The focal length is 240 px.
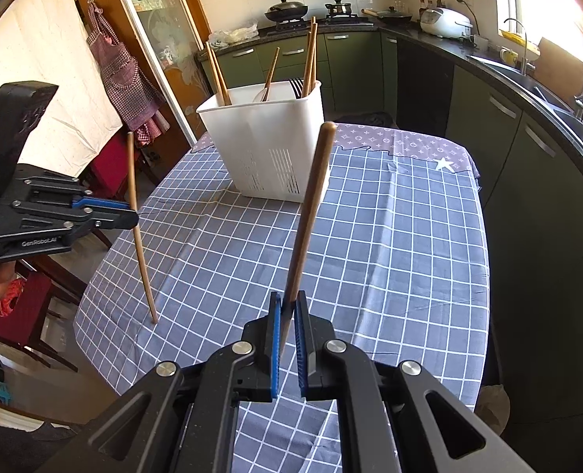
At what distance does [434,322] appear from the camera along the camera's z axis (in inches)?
8.24

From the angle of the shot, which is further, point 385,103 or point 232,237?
point 385,103

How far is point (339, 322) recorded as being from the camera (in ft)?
0.765

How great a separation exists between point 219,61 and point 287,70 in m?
0.484

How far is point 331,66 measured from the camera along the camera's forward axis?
4.567 feet

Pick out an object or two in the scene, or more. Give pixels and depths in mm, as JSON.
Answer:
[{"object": "hanging apron", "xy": [123, 74], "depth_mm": 794}]

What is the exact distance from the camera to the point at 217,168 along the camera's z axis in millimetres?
438

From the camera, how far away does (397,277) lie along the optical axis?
24.8cm

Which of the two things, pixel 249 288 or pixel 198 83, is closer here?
pixel 249 288

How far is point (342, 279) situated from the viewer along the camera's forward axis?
26.1 centimetres

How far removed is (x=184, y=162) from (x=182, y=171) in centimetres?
3.8

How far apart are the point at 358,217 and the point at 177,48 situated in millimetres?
1595

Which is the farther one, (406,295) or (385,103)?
(385,103)

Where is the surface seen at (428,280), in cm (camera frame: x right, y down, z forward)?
(15.4, 4.8, 23.7)

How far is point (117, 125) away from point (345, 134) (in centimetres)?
122.4

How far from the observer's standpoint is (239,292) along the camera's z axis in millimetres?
276

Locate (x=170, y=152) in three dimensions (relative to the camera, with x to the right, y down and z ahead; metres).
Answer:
(-0.770, -0.544, 1.353)

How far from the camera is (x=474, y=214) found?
270mm
